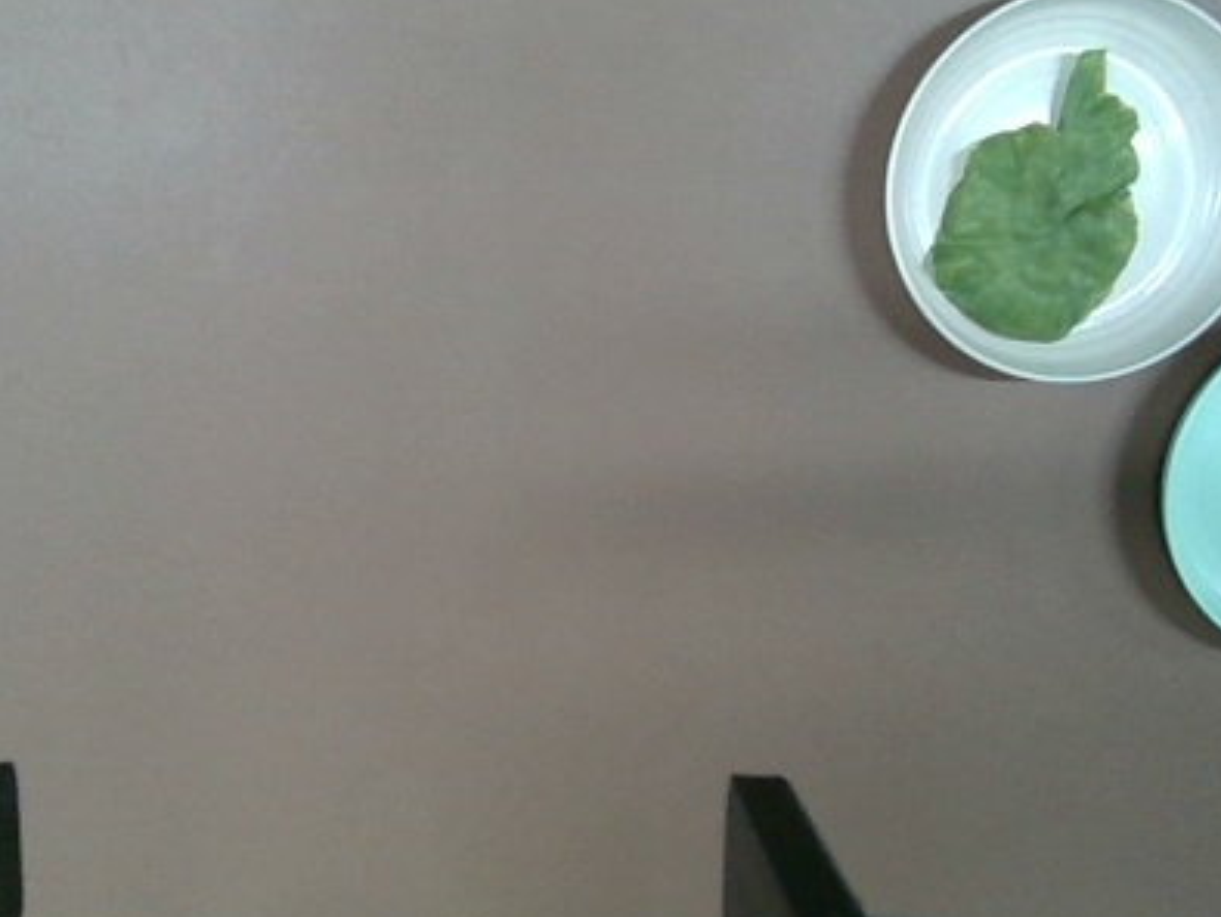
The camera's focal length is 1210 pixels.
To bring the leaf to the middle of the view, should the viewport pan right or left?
right
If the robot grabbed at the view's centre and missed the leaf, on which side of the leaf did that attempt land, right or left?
left
